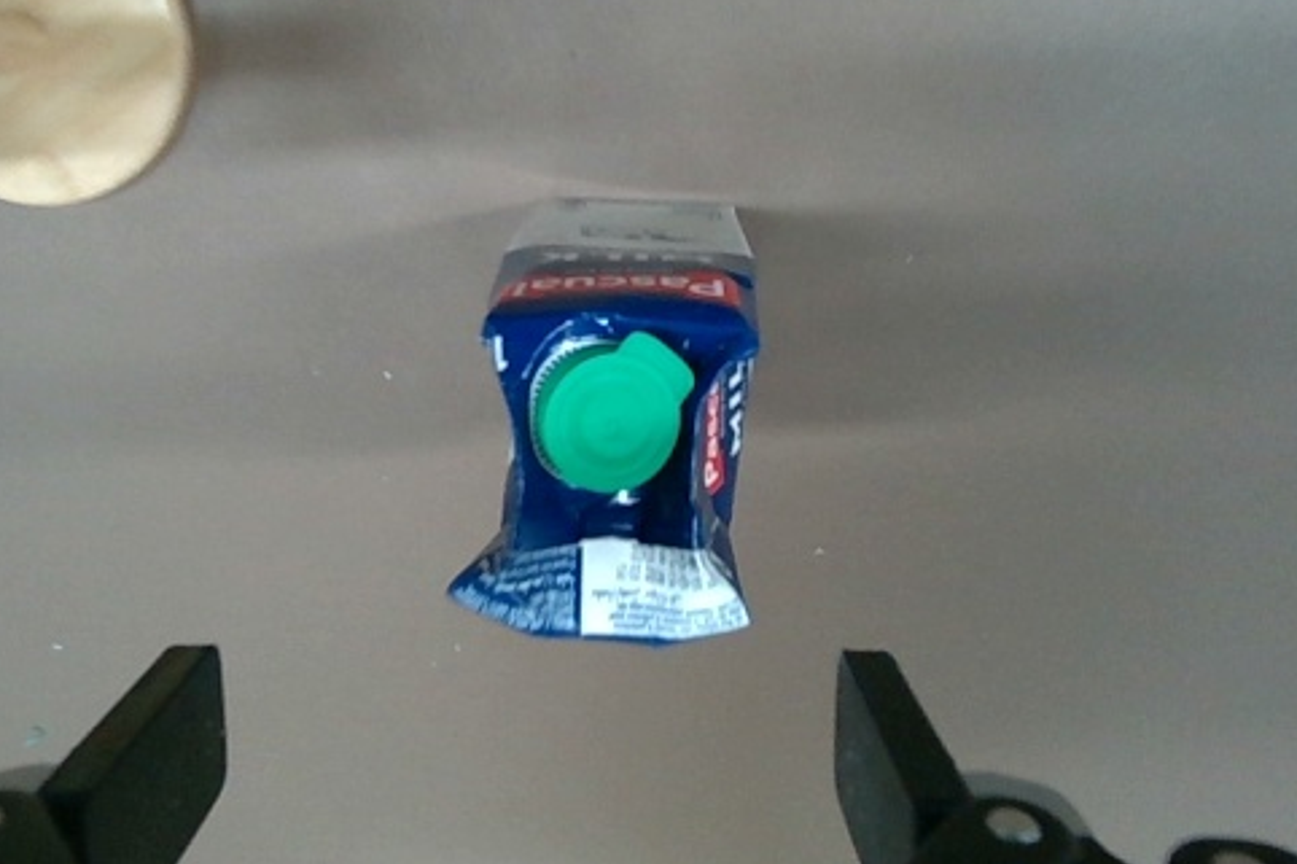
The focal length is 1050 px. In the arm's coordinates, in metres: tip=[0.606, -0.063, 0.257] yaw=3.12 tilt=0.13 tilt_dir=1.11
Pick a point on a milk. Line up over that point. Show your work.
Milk: at (614, 442)
Spot straight below the gripper: (564, 541)
Offset right in the picture ≈ 0.011 m
Offset up in the picture ≈ 0.022 m
Picture right, in the arm's axes = (cos(yaw), sin(yaw)) = (cos(3.12), sin(3.12)) = (-1.000, 0.022)
Picture up, in the arm's axes = (-sin(yaw), cos(yaw)) = (-0.022, -1.000)
Move = offset right · picture right + offset up · picture up = 0.011 · (-1.000, 0.022) + 0.022 · (-0.022, -1.000) = (-0.011, -0.022) m
New position = tip + move = (0.606, -0.063) + (-0.011, -0.022) = (0.595, -0.085) m
Distance to move = √((-0.011)² + (-0.022)²) = 0.025 m
Lined up before the move (within 0.02 m)? 0.025 ≥ 0.02, so no
